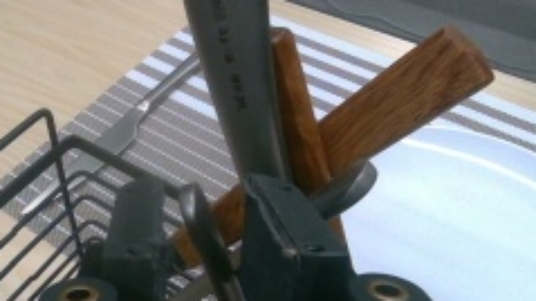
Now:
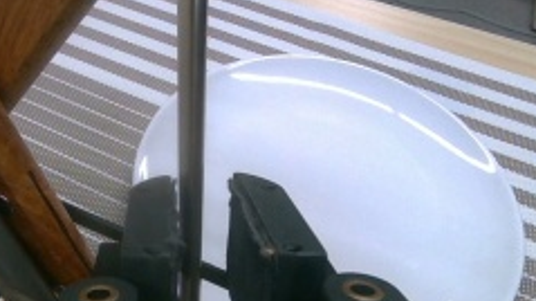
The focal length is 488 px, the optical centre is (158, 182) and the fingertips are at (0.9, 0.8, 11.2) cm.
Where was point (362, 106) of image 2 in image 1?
[510, 182]
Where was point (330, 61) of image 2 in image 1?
[473, 134]
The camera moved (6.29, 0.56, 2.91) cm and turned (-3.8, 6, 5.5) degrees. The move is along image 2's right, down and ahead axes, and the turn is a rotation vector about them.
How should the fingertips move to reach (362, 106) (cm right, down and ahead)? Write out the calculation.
Match in image 1: (510, 182)
Lens distortion: small
Without the rotation = (510, 182) rotated by (3.8, -6, -5.5) degrees = (436, 121)
Disparity in x = 436 - 362 = 74 px
Pixels from centre = 436 - 158 = 278 px
Depth = (focal length * move right - pixels from centre * move ahead) / disparity = (488 * 6.29 - 278 * 2.91) / 74 = (3069.52 - 808.98) / 74 = 2260.54 / 74 = 30.5 cm
Right of the camera = (x - centre x) * depth / focal length = (362 - 158) * 30.5 / 488 = 12.8 cm
Down from the camera = (y - centre y) * depth / focal length = (106 - 182) * 30.5 / 488 = -4.8 cm
From the fingertips = (right, down, depth) - fingertips = (12.8, -4.8, 30.5) - (0.9, 0.8, 11.2) = (11.9, -5.6, 19.3) cm
Between the fingers? no
